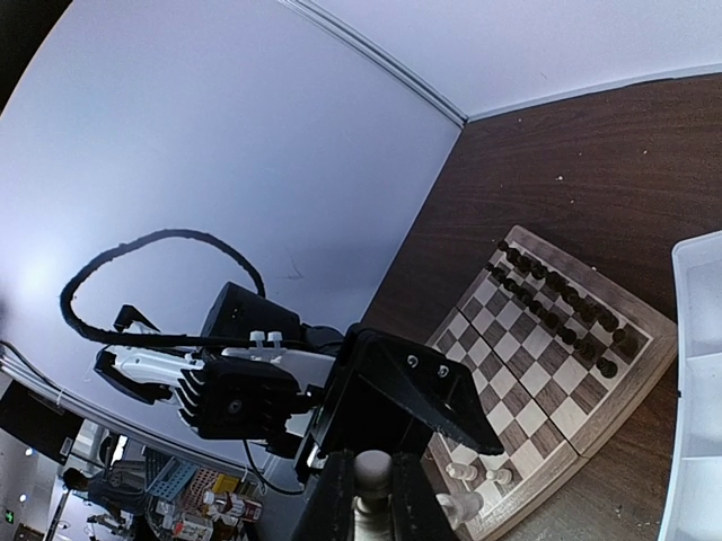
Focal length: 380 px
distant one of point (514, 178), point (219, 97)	point (219, 97)
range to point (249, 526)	71.6 centimetres
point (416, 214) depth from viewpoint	82.5 centimetres
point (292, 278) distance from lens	79.8 centimetres
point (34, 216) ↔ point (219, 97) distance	46.2 centimetres
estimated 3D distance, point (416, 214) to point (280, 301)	34.7 centimetres
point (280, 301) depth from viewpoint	79.5 centimetres
